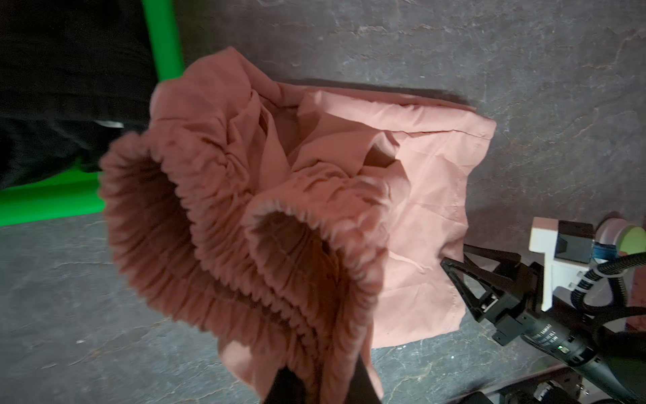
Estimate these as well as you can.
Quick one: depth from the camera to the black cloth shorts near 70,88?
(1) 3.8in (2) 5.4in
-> (2) 5.4in
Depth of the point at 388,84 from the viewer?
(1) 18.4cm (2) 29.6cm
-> (2) 29.6cm
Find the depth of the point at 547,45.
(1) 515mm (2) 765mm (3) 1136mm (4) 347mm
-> (4) 347mm
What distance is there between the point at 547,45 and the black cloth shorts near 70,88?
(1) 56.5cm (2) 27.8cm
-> (1) 56.5cm
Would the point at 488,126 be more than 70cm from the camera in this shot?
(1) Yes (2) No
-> (2) No
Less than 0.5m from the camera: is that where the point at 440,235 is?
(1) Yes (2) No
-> (1) Yes
